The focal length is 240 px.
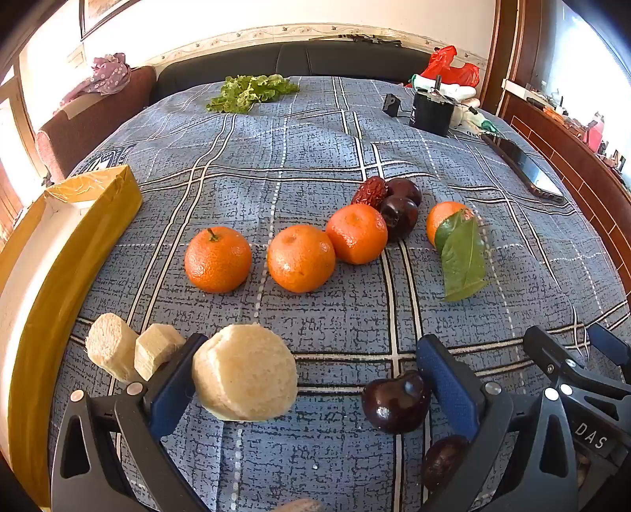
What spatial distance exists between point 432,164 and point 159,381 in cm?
26.8

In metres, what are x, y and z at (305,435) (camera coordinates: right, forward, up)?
(-0.004, 0.086, -0.074)

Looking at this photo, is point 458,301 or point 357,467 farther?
point 458,301

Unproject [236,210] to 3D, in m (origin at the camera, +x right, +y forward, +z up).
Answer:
(-0.056, 0.165, 0.040)

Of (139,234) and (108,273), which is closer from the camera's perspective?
(108,273)

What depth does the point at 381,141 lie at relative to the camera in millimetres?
232

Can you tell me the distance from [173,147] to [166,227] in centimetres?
15.5

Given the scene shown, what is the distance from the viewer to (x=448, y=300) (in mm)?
121

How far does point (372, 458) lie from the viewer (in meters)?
0.079

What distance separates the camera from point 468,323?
116 millimetres

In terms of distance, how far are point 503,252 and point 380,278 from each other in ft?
0.327

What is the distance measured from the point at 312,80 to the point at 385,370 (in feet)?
1.747

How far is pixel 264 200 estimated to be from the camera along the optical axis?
0.169m

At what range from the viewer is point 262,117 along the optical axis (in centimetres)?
24.2

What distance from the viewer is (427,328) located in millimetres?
116

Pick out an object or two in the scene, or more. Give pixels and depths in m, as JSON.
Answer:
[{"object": "blue plaid cloth", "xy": [316, 158], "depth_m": 0.208}, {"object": "dark plum", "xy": [394, 402], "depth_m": 0.078}, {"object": "pale peeled chunk", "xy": [247, 372], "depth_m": 0.073}]

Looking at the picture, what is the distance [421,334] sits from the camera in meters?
0.114

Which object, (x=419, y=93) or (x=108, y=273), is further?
(x=419, y=93)
